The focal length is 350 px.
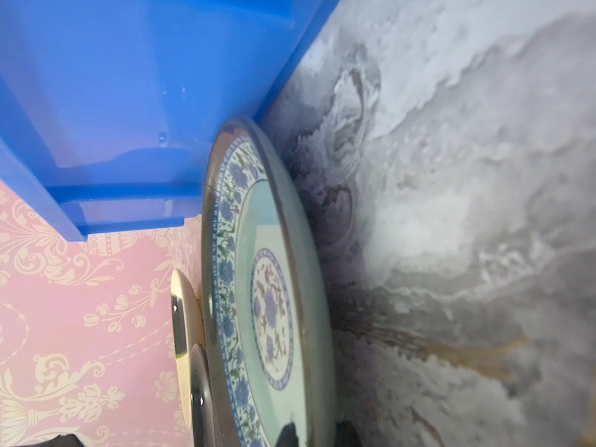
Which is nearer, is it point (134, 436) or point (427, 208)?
point (427, 208)

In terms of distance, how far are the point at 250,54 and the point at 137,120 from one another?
0.049 meters

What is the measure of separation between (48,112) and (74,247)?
0.629 meters

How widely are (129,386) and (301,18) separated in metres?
0.685

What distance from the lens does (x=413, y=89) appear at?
7.1 centimetres

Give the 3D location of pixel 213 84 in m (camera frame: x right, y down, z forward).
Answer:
(-0.027, -0.041, 0.116)

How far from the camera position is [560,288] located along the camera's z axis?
0.151 ft

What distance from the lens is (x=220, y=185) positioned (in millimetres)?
175

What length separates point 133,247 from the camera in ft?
2.232

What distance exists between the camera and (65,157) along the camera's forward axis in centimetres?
14.2

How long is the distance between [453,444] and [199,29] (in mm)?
104

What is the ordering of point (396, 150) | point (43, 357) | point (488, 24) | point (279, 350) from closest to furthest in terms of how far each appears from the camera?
1. point (488, 24)
2. point (396, 150)
3. point (279, 350)
4. point (43, 357)

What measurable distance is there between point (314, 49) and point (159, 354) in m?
0.665

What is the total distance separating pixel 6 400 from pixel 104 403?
136 mm

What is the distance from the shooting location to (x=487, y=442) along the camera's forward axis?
56 millimetres

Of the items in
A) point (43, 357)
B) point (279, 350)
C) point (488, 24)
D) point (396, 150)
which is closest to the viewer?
point (488, 24)

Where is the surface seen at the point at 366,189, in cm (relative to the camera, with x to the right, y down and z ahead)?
(1.7, -0.8, 8.6)

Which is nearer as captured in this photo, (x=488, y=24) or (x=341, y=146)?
(x=488, y=24)

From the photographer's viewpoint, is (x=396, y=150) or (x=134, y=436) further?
(x=134, y=436)

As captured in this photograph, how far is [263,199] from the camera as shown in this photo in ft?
0.475

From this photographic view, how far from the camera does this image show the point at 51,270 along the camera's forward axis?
620mm

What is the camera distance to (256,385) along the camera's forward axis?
0.171m

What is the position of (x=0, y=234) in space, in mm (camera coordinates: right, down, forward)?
(-498, 20, 605)
